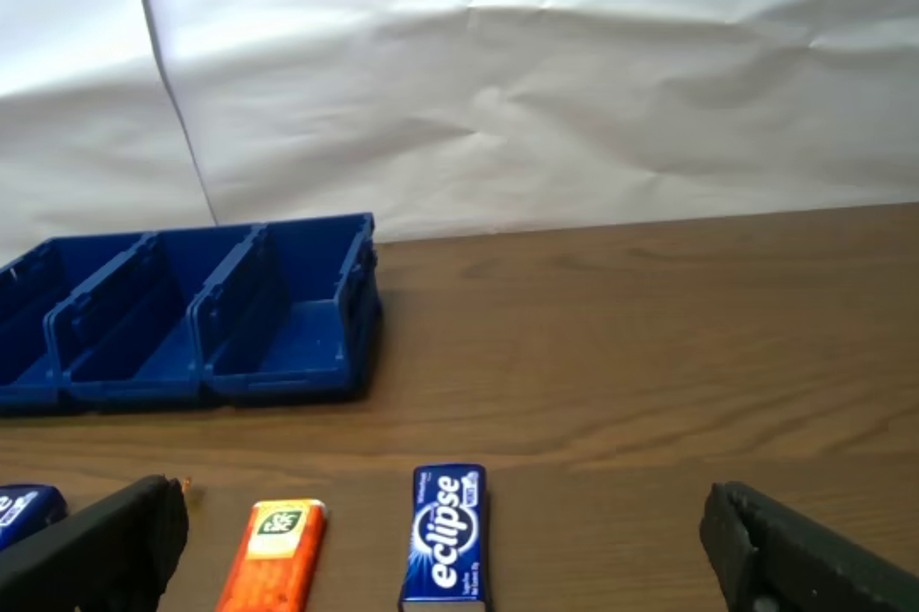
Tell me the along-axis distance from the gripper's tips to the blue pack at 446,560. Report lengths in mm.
95 mm.
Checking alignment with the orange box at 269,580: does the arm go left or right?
Left.
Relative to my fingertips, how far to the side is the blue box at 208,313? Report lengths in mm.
168 mm left.
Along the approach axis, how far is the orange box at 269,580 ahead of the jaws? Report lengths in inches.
3.7 in.
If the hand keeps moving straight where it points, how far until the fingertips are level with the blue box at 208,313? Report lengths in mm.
255 mm.
